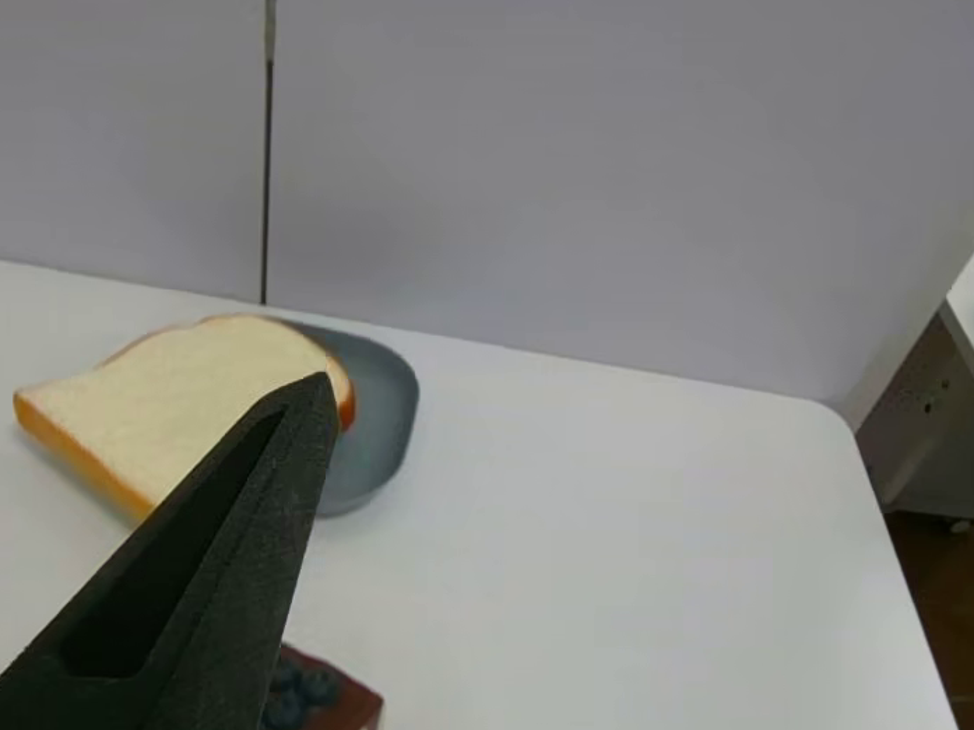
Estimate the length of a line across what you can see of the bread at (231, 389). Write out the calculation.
Physical size ≈ 13.7 cm
Endpoints: (64, 461), (323, 350)
Size in pixels = √((323 − 64)² + (461 − 350)²) = 282 px
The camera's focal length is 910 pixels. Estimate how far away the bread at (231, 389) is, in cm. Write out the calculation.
Distance = focal length × physical size ÷ size in pixels = 910 × 13.7 ÷ 282 = 44.2 cm
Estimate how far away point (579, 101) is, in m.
0.49
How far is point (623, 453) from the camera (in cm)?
57.0
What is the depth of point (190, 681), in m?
0.08
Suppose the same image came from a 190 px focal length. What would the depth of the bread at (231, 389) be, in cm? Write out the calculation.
Distance = focal length × physical size ÷ size in pixels = 190 × 13.7 ÷ 282 = 9.2 cm
